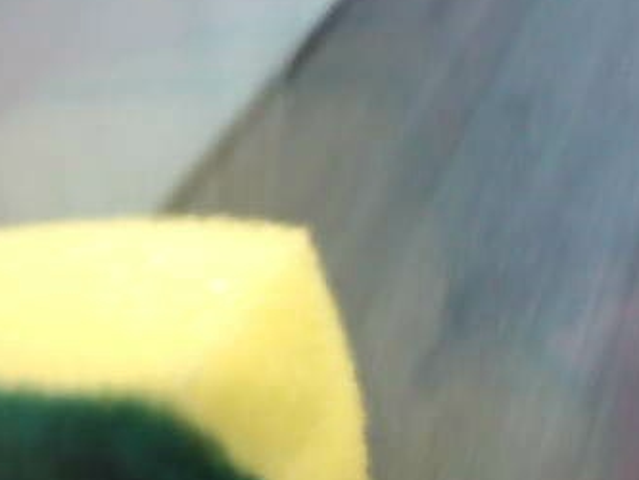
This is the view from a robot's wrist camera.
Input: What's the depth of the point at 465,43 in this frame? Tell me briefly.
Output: The distance between the lens and the point at 465,43 is 167.1 cm.
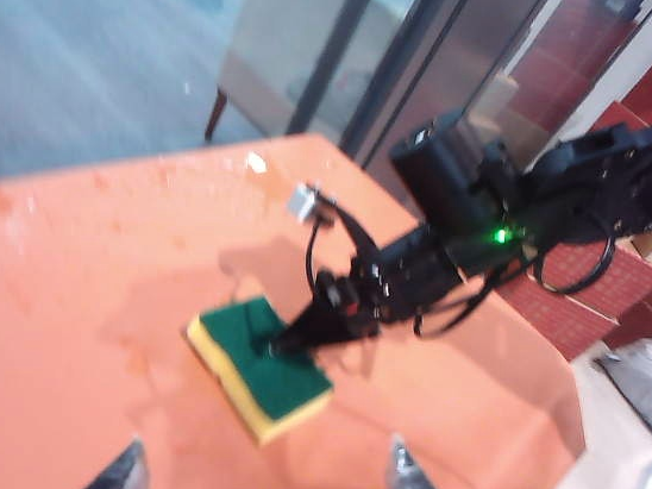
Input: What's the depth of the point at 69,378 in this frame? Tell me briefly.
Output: The distance between the lens and the point at 69,378 is 36.0 cm.
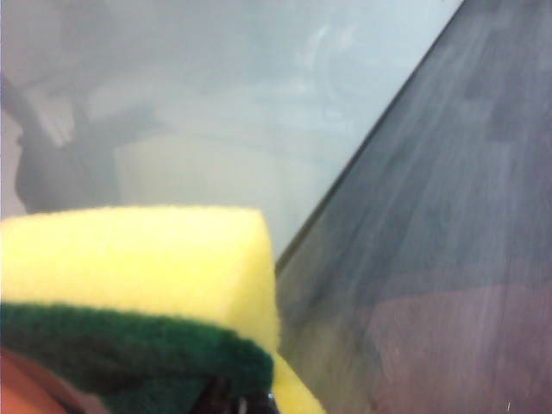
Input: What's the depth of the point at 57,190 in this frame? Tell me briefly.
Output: The distance between the lens and the point at 57,190 is 58.1 cm.
